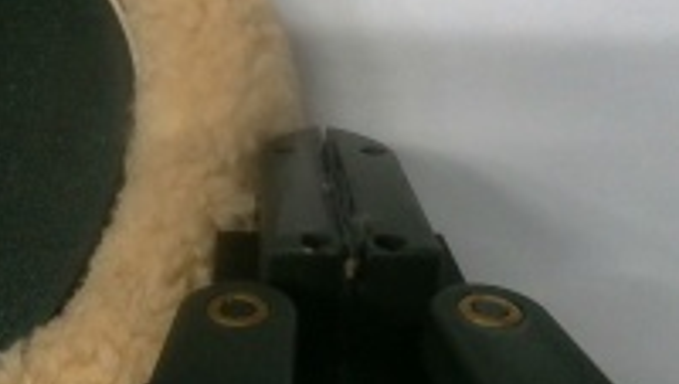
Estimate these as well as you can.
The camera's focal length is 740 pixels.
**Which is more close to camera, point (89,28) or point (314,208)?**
point (314,208)

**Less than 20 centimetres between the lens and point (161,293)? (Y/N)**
Y

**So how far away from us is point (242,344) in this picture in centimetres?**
6.5

